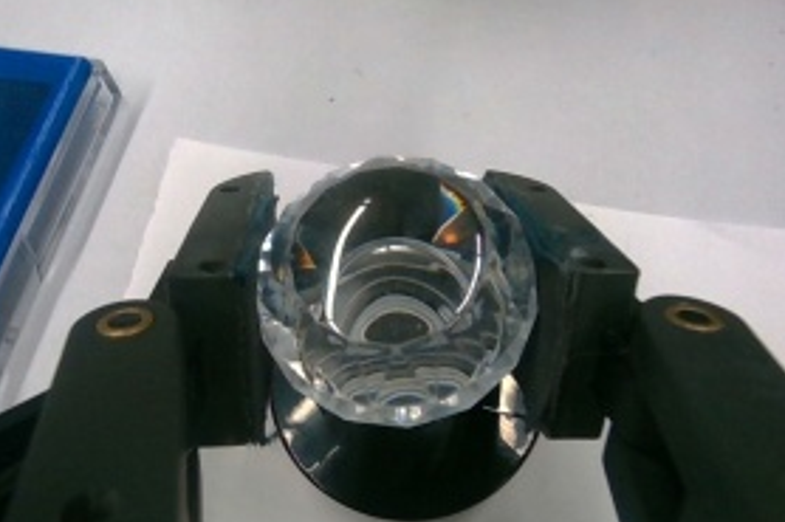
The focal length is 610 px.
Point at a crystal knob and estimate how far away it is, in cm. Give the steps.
Position in the image: (399, 308)
Endpoints: (396, 159), (396, 424)
Apparent span = 424 − 159 = 265 px
Physical span ≈ 4.1 cm
Depth = focal length × physical span / apparent span = 610 × 4.1 / 265 = 9.4 cm
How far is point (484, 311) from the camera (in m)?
0.089
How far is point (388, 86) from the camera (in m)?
0.160
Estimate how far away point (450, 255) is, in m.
0.094
